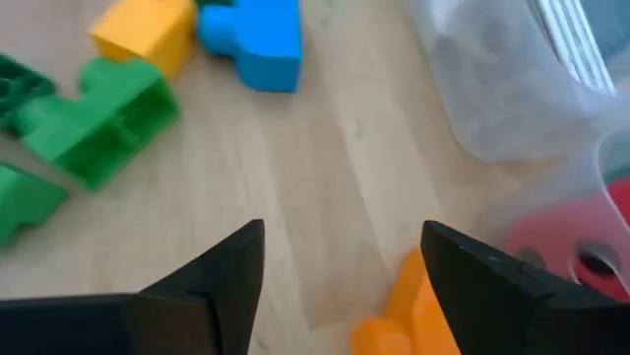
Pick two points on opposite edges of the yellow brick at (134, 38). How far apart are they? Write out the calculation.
Real size: about 5.1 cm
Endpoints: (94, 38), (193, 38)
Size in the image = 193 - 94 = 99 px
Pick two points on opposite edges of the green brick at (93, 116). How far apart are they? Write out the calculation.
Real size: about 6.2 cm
Endpoints: (46, 160), (151, 65)
Size in the image = sqrt((151 - 46)^2 + (160 - 65)^2) = 142 px
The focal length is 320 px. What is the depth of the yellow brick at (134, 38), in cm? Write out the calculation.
Depth = focal length * real size / size in the image = 320 * 5.1 / 99 = 16.5 cm
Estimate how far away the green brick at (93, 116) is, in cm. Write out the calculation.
Depth = focal length * real size / size in the image = 320 * 6.2 / 142 = 14.0 cm
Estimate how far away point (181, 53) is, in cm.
18.7
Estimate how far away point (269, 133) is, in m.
0.190
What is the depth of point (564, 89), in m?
0.145
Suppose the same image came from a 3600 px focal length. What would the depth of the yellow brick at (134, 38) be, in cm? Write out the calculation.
Depth = focal length * real size / size in the image = 3600 * 5.1 / 99 = 185.5 cm
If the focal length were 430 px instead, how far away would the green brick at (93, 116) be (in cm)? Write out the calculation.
Depth = focal length * real size / size in the image = 430 * 6.2 / 142 = 18.8 cm
